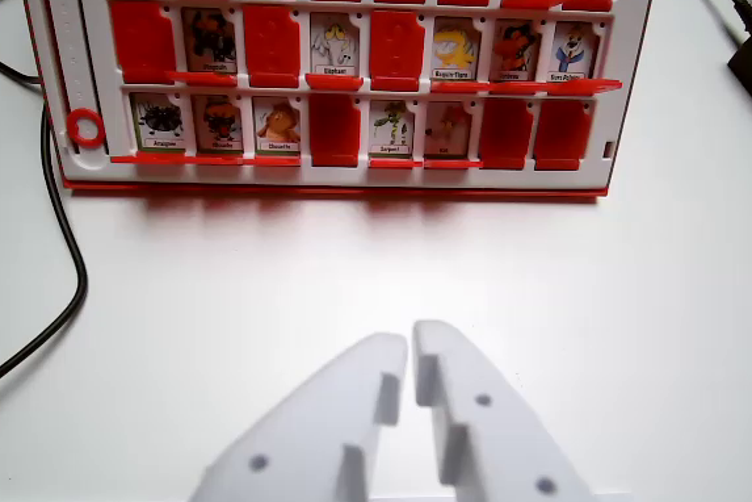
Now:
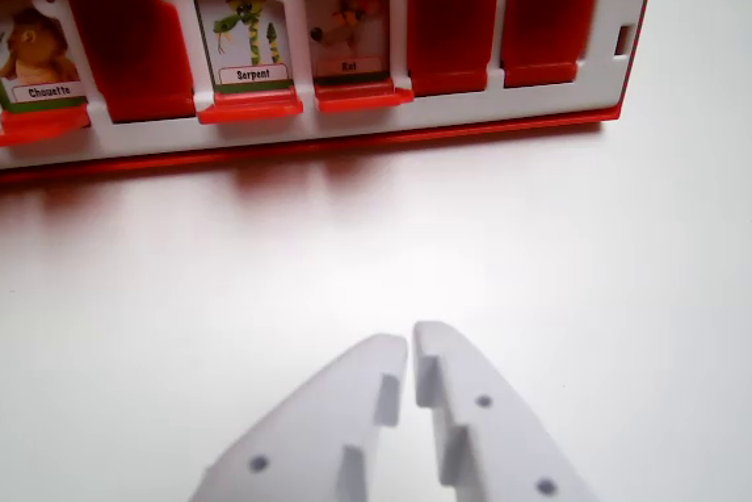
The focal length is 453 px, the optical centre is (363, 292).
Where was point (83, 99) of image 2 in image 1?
[297, 152]
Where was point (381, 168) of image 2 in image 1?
[456, 211]
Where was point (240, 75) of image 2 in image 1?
[382, 149]
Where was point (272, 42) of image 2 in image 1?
[403, 133]
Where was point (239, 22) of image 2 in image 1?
[388, 122]
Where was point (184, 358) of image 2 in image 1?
[330, 299]
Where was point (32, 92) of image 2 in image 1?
[270, 145]
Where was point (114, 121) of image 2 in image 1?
[313, 165]
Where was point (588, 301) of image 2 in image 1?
[584, 300]
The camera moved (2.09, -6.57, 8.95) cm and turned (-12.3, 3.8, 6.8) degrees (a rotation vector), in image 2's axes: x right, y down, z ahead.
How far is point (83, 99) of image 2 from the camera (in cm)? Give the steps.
Match in image 1: (297, 152)
Lens distortion: small
Without the rotation = (297, 152) rotated by (12.3, -3.8, -6.8) degrees = (234, 45)
Shift in x = 234 - 83 = 151 px
Pixels from centre = 234 - 363 = -129 px
Depth = (focal length × move right - pixels from centre × move ahead) / shift = (453 × 2.09 - (-129) × 8.95) / 151 = (946.77 - (-1154.55)) / 151 = 2101.32 / 151 = 13.9 cm
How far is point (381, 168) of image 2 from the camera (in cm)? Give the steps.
Match in image 1: (456, 211)
Lens distortion: small
Without the rotation = (456, 211) rotated by (12.3, -3.8, -6.8) degrees = (413, 97)
Shift in y = 97 - 168 = -71 px
Pixels from centre = 97 - 292 = -195 px
Depth = (focal length × move down - pixels from centre × move ahead) / shift = (453 × (-6.57) - (-195) × 8.95) / (-71) = (-2976.21 - (-1745.25)) / (-71) = -1230.96 / (-71) = 17.3 cm
